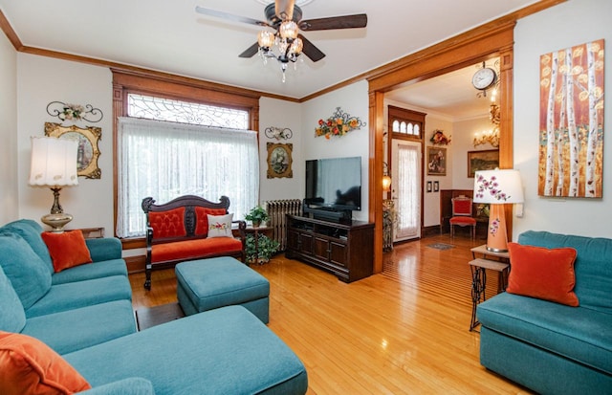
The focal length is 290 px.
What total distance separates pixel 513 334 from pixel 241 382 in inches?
70.5

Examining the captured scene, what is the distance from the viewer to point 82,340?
1.57 m

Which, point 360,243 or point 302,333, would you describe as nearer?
point 302,333

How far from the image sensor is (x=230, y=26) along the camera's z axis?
3033 mm

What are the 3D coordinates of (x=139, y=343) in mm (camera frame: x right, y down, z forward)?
(-863, 757, 1513)

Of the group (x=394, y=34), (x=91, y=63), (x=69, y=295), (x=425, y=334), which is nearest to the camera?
(x=69, y=295)

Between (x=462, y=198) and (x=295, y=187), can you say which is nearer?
(x=295, y=187)

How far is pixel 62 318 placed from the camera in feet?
5.88

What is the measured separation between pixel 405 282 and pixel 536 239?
183 centimetres

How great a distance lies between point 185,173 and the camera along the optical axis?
456 cm

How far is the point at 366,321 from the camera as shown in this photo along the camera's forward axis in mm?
2842

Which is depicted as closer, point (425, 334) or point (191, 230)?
point (425, 334)

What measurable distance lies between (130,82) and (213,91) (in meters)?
1.18

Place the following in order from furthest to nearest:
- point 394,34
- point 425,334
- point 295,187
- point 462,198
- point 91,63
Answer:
point 462,198 > point 295,187 > point 91,63 > point 394,34 > point 425,334

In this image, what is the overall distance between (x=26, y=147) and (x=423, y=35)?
4.84m

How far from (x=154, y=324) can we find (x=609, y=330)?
3.08 metres

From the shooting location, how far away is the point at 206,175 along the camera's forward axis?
475 centimetres

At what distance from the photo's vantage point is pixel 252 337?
1.59 m

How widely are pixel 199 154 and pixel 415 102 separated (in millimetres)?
4423

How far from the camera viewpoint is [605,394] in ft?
5.28

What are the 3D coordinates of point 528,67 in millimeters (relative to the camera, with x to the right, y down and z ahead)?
(2023, -1183, 2660)

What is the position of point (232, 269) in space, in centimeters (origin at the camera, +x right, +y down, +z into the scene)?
(-72, 70, 286)

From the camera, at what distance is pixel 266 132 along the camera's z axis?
212 inches
